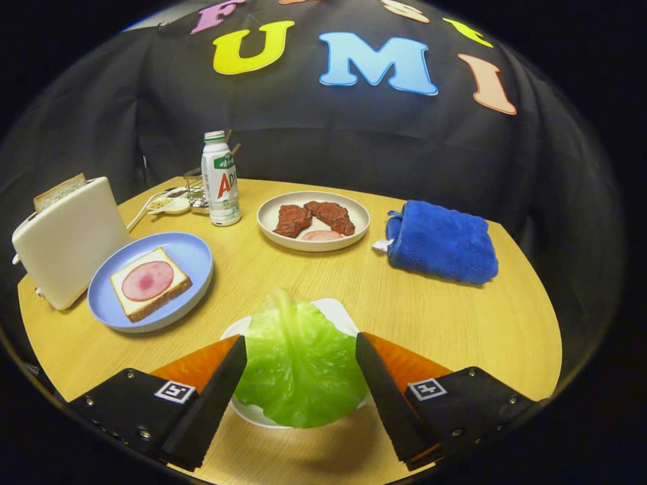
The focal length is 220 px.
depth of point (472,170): 55 centimeters
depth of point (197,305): 21 centimeters
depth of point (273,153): 59 centimeters
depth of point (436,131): 50 centimeters
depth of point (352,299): 24 centimeters
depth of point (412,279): 28 centimeters
